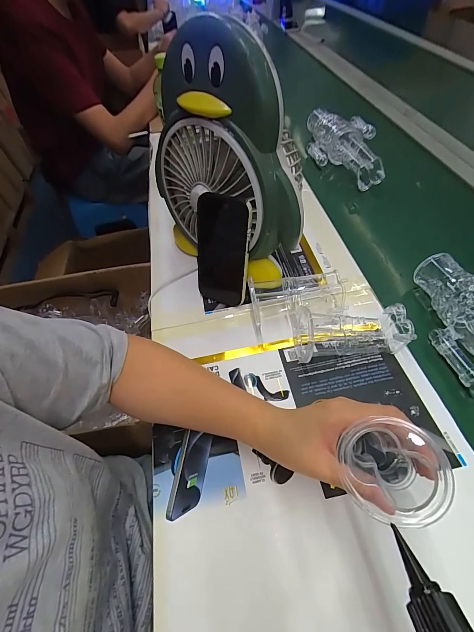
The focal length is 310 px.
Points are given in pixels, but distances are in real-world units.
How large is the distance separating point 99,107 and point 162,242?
64.2 centimetres

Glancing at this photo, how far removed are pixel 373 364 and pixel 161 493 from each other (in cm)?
29.0

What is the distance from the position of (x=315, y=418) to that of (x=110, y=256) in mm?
1184

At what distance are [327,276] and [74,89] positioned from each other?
3.215 feet

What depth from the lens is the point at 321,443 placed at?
0.241 meters

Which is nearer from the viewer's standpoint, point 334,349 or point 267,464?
point 267,464

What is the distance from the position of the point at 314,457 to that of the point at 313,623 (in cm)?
13.9

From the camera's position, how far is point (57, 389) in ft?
0.917

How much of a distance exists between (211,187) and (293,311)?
197 millimetres

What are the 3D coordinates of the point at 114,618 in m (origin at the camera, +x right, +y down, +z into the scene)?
(-0.117, 0.289, 0.276)

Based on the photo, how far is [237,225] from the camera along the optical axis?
1.517 feet

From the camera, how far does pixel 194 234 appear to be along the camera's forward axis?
0.508 metres

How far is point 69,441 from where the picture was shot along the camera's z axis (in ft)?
0.965

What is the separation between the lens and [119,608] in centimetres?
28.8

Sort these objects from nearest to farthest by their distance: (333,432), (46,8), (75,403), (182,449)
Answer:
1. (333,432)
2. (75,403)
3. (182,449)
4. (46,8)

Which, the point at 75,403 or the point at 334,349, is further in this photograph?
the point at 334,349

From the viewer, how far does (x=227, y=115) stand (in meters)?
0.343

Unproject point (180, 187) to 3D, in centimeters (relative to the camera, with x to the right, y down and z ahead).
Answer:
(-8.1, -18.4, 45.5)

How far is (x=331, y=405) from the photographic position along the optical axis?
0.828 ft

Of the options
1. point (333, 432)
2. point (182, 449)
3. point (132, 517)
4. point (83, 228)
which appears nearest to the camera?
point (333, 432)

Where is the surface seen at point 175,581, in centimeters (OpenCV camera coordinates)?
(-5.7, 24.5, 26.8)

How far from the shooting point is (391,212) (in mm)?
893
